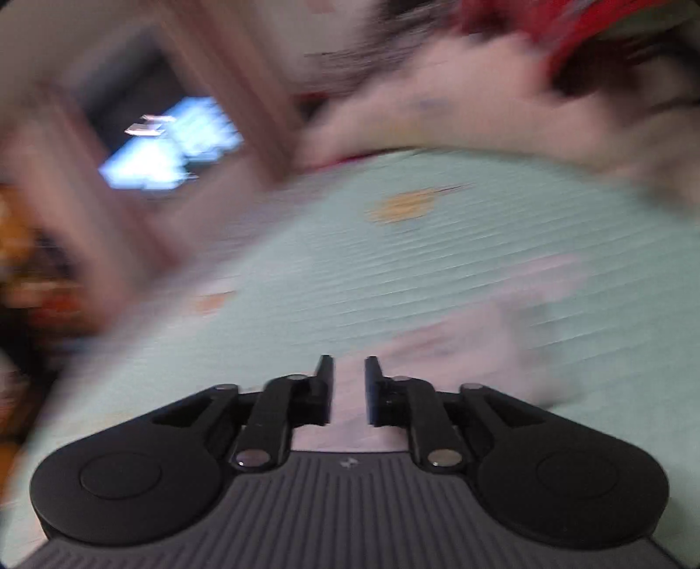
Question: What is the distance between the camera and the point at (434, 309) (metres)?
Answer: 0.20 meters

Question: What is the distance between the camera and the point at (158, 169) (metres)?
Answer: 2.49 meters

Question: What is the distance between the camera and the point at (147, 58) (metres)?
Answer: 2.12 meters

